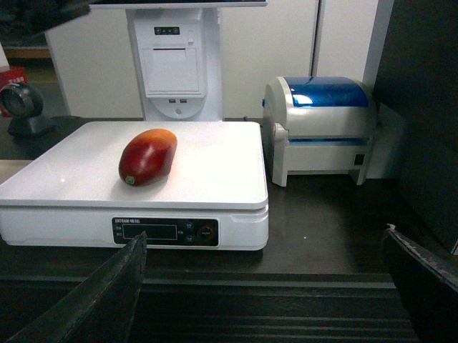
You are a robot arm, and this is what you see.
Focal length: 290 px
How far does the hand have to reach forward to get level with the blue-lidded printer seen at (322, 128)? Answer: The blue-lidded printer seen at (322, 128) is 37.0 centimetres ahead.
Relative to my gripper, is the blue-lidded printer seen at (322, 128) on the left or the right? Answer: Confirmed: right.
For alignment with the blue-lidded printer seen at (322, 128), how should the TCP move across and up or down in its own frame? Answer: To line the gripper up with the blue-lidded printer seen at (322, 128) in its own frame, it should move 12.9 centimetres to the right and 9.6 centimetres down.
